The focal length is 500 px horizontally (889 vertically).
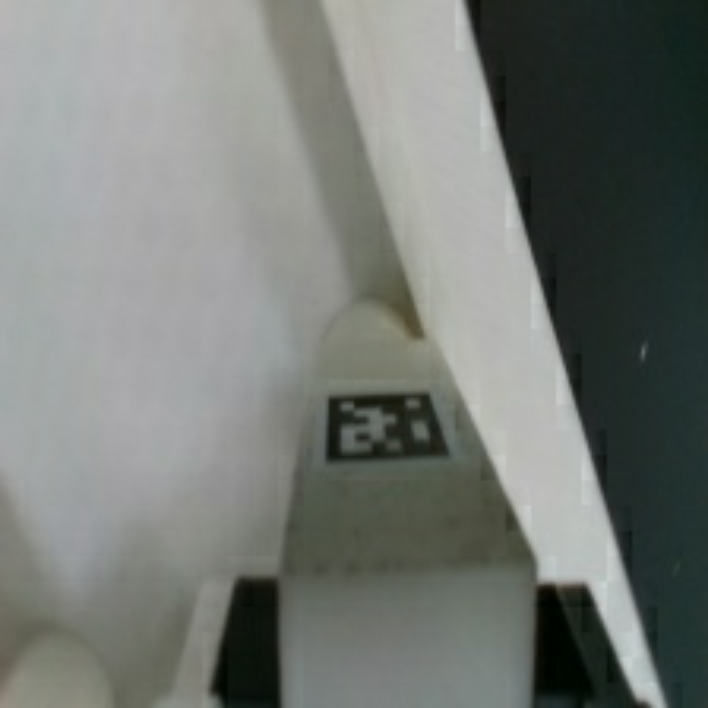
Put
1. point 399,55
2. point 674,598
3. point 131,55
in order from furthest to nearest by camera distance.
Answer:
point 674,598
point 131,55
point 399,55

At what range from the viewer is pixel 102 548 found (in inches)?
6.02

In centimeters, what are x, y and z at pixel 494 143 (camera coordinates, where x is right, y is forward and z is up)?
(3.0, 11.2, 2.6)

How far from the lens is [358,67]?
11.0cm

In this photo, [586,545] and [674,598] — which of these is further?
[674,598]

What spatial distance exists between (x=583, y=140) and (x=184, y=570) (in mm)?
137

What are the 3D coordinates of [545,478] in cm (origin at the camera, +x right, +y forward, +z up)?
(4.6, 12.3, -1.8)

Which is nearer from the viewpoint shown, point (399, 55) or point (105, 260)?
point (399, 55)

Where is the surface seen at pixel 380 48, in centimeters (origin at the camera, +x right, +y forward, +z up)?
(0.5, 10.9, 3.7)

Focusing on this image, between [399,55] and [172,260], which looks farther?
[172,260]

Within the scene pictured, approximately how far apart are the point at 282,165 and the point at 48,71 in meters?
0.063

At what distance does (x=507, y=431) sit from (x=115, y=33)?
0.384ft

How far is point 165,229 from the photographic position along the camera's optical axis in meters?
0.140

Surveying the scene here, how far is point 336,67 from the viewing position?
0.135 m

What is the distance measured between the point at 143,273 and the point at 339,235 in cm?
5.6

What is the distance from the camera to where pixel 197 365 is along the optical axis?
0.146 m

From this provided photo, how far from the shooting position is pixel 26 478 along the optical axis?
0.490ft

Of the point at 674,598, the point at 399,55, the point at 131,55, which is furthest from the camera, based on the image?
the point at 674,598

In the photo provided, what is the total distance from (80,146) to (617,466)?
0.540 ft

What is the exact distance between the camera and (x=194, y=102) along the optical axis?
136mm

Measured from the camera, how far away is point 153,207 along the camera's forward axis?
0.139 m

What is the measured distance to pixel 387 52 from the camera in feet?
0.359

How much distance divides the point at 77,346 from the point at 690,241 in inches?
7.02
